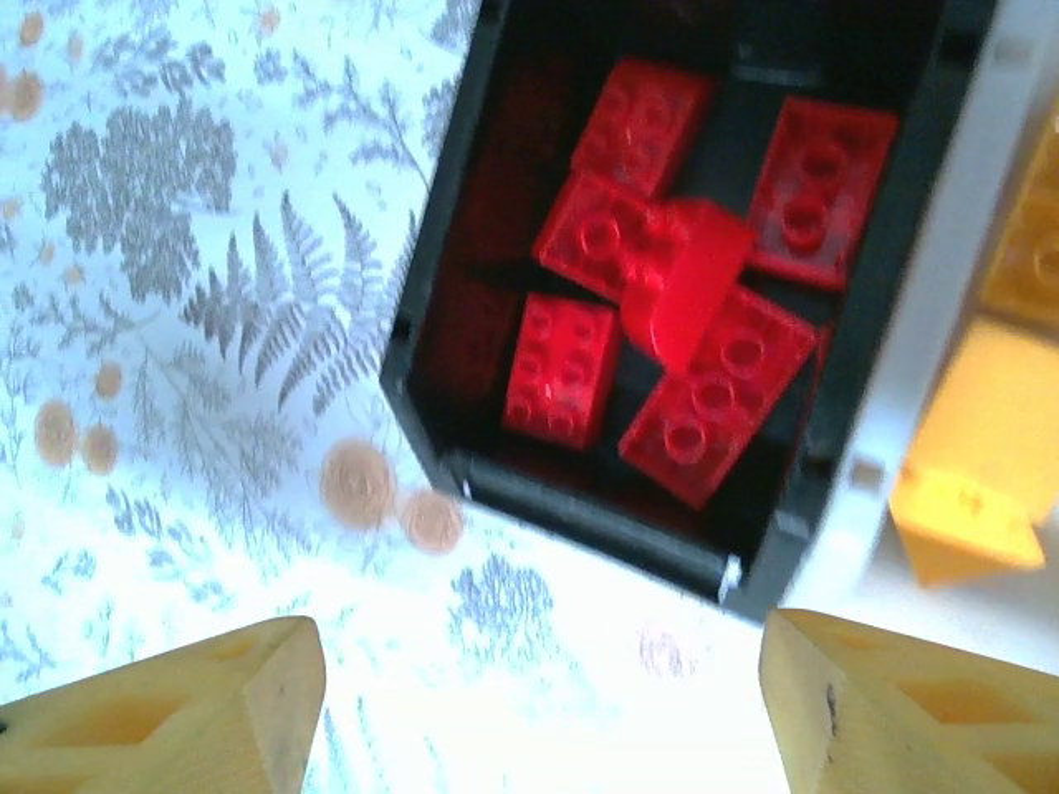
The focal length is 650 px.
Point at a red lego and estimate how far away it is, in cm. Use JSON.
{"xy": [568, 348], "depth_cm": 22.1}
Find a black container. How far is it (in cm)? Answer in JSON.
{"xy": [541, 57], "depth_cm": 19.1}
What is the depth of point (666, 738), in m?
0.230
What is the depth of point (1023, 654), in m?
0.188
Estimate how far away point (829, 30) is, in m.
0.178
